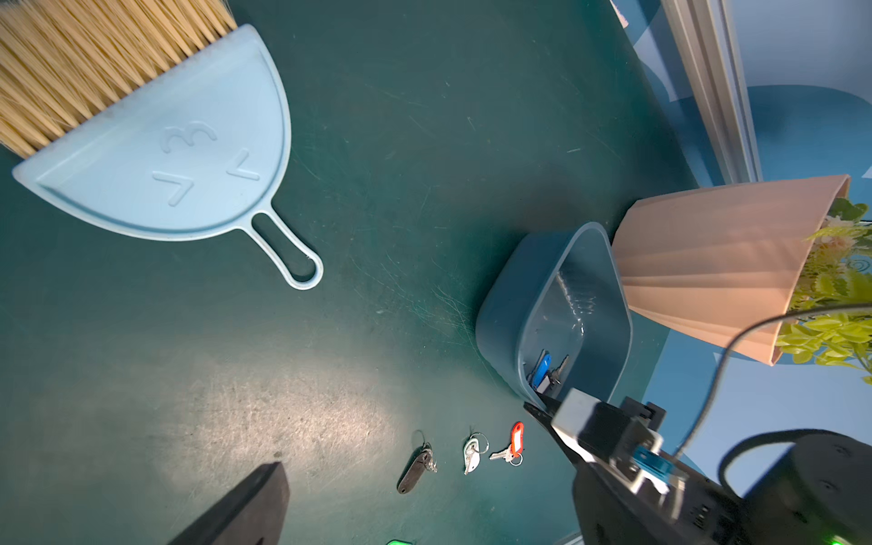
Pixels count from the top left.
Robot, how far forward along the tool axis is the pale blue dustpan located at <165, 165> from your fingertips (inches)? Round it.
About 4 in.
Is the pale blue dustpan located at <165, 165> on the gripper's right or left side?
I'd say left.
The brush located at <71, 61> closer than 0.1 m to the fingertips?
No
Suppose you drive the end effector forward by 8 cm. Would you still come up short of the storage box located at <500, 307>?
Yes
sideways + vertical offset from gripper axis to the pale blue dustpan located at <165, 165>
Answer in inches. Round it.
It's 5 in to the left and 3 in up.
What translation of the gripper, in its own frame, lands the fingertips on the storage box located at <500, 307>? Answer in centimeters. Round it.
The fingertips will meet the storage box located at <500, 307> after a gripper-frame move of 6 cm to the right, 5 cm down and 18 cm forward.
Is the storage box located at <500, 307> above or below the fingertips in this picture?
In the picture, the storage box located at <500, 307> is above the fingertips.
